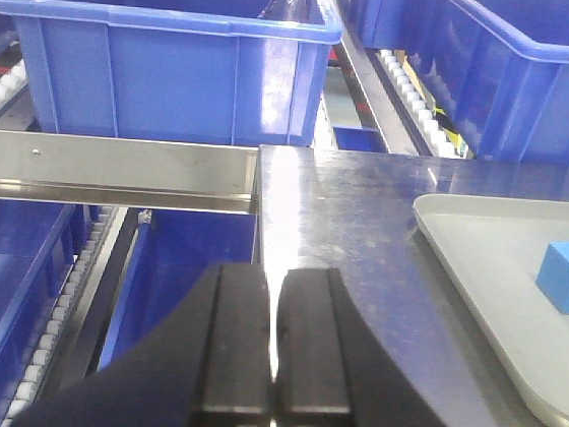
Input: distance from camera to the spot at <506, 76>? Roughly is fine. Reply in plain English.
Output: Depth: 57 cm.
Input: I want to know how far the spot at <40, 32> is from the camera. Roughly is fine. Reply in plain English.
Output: Depth: 49 cm.
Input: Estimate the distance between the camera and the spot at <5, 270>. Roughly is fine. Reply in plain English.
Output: About 113 cm from the camera.
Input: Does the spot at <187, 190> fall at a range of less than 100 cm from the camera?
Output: Yes.
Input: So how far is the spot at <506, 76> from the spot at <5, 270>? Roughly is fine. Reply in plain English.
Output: About 108 cm, straight-line.
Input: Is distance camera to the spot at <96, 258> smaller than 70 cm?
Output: No.
